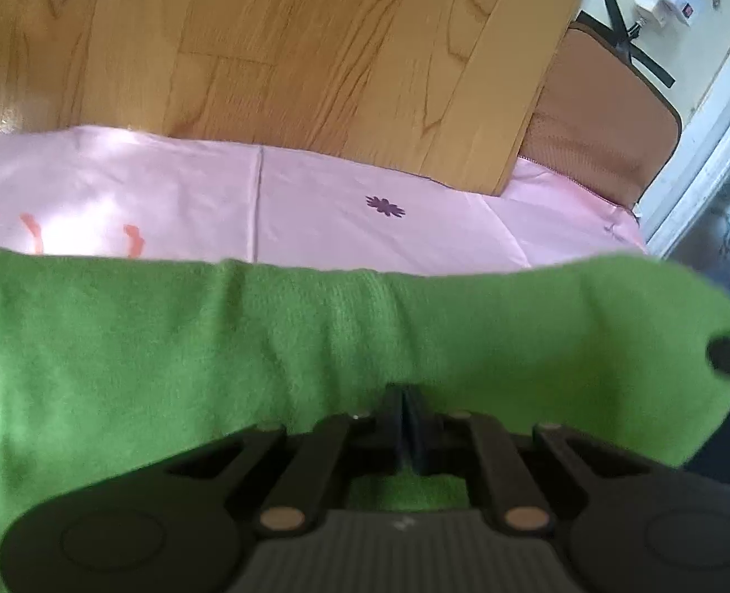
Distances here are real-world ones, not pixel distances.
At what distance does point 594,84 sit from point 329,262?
395mm

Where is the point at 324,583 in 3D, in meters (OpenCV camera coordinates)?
(-0.006, 0.038, 0.044)

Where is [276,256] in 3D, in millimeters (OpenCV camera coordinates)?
(-52, -23, 238)

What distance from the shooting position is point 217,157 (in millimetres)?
311

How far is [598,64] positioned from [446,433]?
1.563 feet

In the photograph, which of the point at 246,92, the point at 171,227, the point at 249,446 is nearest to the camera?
the point at 249,446

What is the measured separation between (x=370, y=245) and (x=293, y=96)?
6.79 inches

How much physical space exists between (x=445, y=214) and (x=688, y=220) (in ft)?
1.67

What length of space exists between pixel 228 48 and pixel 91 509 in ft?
1.15

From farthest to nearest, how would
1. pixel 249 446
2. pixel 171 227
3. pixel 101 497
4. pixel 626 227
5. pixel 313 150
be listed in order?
pixel 626 227 > pixel 313 150 > pixel 171 227 > pixel 249 446 > pixel 101 497

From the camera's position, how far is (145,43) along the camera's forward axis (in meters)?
0.26

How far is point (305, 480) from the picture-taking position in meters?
0.07

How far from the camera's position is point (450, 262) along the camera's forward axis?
0.30 m

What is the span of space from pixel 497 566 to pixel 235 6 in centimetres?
37.5

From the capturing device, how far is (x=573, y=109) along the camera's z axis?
0.41 meters

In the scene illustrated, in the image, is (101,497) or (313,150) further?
(313,150)

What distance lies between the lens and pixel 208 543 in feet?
0.17

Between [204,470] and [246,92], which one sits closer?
[204,470]

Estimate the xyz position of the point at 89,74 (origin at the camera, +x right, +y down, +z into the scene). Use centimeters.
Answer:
(-24.6, -19.1, 26.1)

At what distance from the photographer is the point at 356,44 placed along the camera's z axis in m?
0.32

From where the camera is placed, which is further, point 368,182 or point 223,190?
point 368,182

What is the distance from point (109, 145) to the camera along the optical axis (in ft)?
0.91

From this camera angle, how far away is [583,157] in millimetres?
462
